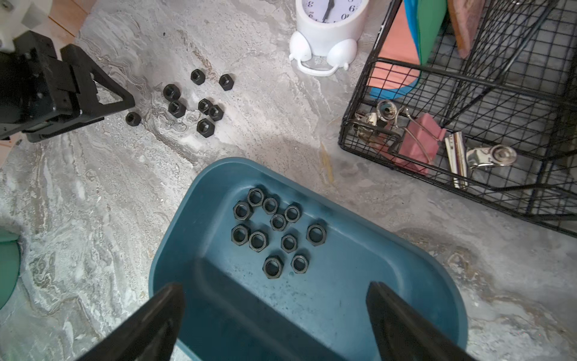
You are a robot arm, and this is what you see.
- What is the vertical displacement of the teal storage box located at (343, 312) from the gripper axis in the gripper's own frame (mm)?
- 122 mm down
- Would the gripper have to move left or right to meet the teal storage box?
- Right
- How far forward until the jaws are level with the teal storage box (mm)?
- About 67 mm
